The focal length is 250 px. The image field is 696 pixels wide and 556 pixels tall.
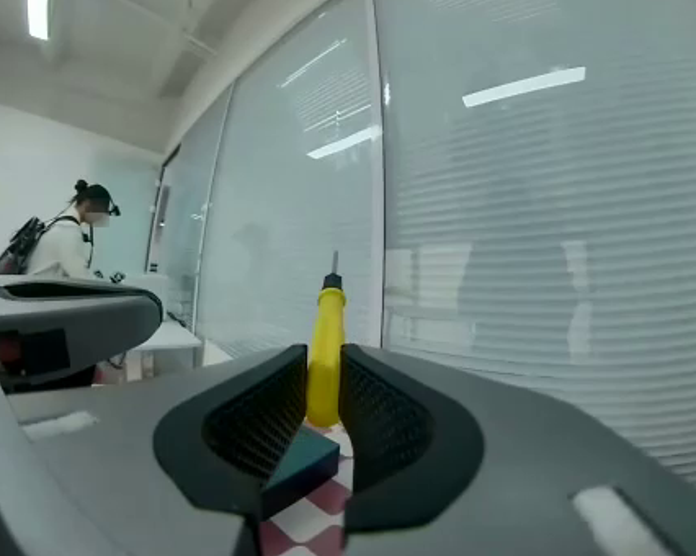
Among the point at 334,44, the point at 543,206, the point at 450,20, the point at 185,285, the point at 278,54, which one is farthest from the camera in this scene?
the point at 185,285

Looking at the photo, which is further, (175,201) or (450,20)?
(175,201)

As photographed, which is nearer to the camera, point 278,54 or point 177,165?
point 278,54

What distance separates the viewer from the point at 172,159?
2.04 meters

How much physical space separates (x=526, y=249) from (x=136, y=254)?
10.156 feet

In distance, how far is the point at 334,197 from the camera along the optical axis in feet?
2.06

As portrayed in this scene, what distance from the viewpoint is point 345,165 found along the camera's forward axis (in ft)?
1.99

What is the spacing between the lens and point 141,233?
2139 millimetres

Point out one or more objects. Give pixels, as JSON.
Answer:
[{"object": "handle", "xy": [325, 365]}]

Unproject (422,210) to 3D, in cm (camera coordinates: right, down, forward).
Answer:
(15.5, -13.6, 48.8)

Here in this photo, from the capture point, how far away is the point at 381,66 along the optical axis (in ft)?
1.74

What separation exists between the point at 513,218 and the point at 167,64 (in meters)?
3.25

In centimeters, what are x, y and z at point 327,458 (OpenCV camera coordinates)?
(-3.0, 30.6, 38.4)

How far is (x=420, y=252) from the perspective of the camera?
1.617ft

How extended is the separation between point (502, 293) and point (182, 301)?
1507 millimetres

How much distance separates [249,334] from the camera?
2.791 ft

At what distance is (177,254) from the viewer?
1416mm

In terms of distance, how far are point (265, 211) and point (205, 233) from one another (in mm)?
545
